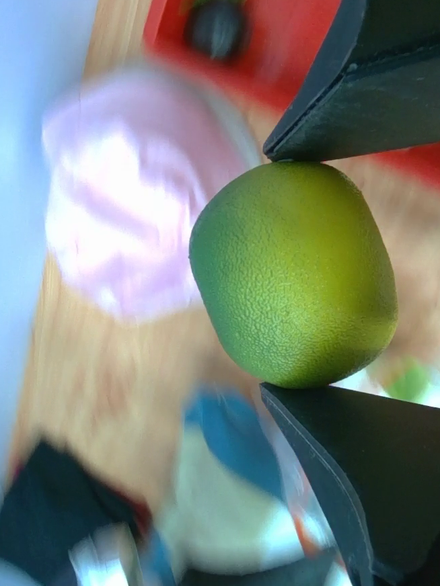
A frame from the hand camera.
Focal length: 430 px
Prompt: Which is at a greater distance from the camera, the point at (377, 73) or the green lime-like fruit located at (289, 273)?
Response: the green lime-like fruit located at (289, 273)

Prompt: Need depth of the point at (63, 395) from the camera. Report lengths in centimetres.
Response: 65.9 cm

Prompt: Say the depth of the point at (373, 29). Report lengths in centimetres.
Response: 6.1 cm

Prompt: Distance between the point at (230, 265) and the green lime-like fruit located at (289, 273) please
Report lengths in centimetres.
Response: 1.8 cm

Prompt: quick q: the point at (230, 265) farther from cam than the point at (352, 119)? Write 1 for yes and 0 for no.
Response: 1

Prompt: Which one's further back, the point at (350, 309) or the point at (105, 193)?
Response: the point at (105, 193)

